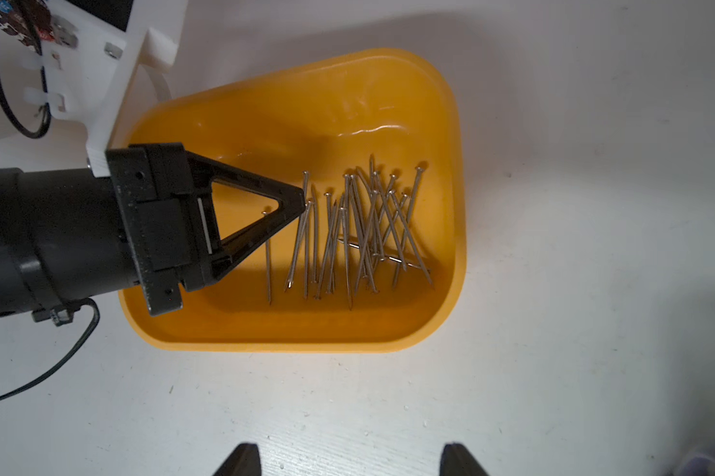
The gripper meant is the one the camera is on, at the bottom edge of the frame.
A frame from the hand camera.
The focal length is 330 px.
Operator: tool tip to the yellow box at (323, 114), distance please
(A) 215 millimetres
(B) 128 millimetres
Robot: (A)
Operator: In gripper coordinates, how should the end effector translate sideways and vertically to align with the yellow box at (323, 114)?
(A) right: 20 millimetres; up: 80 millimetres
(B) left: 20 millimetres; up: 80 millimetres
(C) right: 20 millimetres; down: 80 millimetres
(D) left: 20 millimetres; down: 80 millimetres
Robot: (B)
